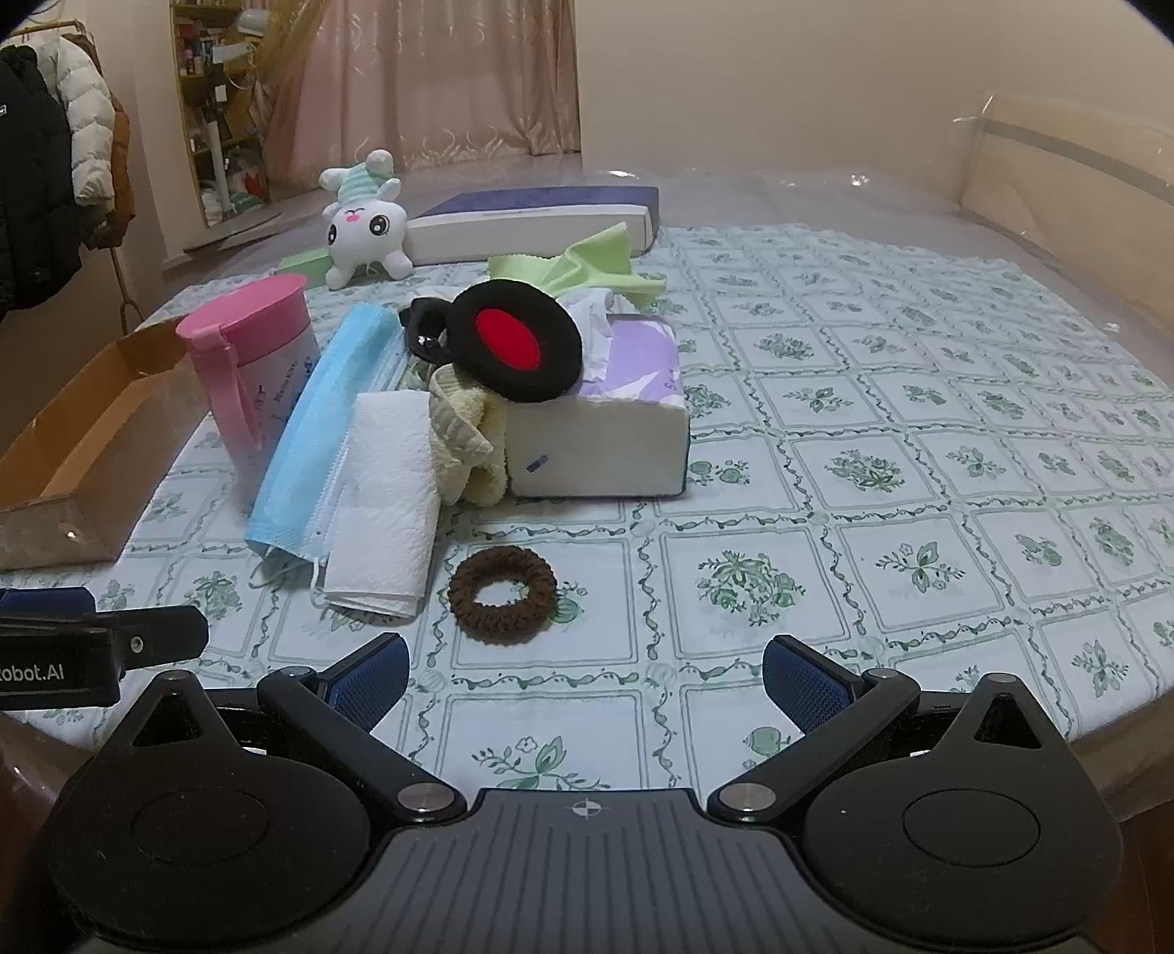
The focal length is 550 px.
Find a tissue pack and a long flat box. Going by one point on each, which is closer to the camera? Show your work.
Tissue pack: at (610, 426), depth ~ 27.9 cm
Long flat box: at (536, 221), depth ~ 64.8 cm
Depths: 27.9 < 64.8
Closer to the camera: tissue pack
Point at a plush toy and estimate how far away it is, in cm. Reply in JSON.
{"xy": [364, 221], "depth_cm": 61.3}
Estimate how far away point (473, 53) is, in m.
1.60
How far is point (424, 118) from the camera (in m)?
1.76
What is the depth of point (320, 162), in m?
1.84
